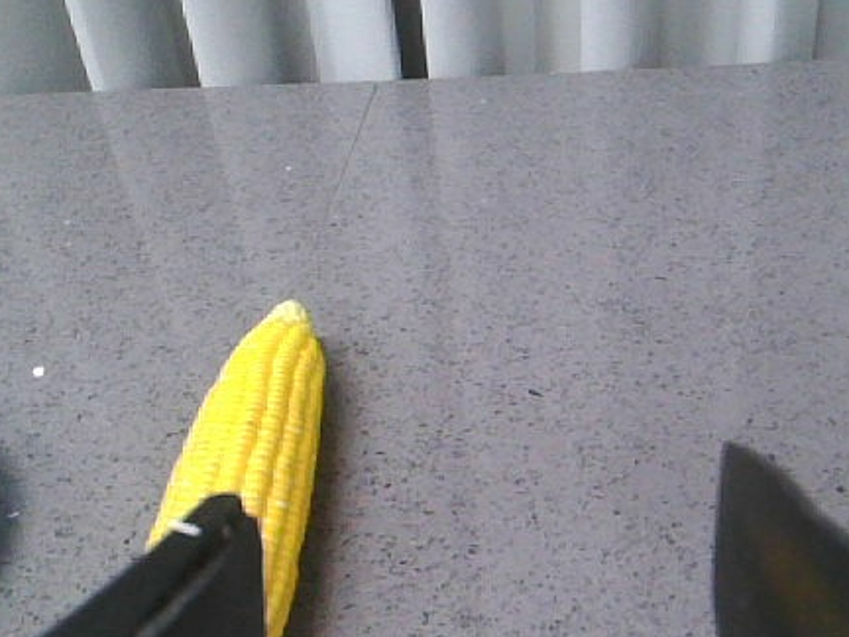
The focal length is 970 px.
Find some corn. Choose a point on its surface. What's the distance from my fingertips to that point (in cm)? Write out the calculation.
Where the fingertips would meet: at (500, 555), depth ≈ 11.7 cm
Corn: at (252, 445), depth ≈ 33.6 cm
Ahead = object depth - fingertip depth = 33.6 - 11.7 = 21.9 cm
Right of the fingertips ≈ -8.0 cm
Down from the fingertips ≈ 2.2 cm
Straight-line distance = √(ahead² + right² + down²) = √(21.9² + (-8.0)² + 2.2²) = 23.4 cm
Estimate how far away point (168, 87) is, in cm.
76.3
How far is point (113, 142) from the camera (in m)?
0.667
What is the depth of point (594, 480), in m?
0.375
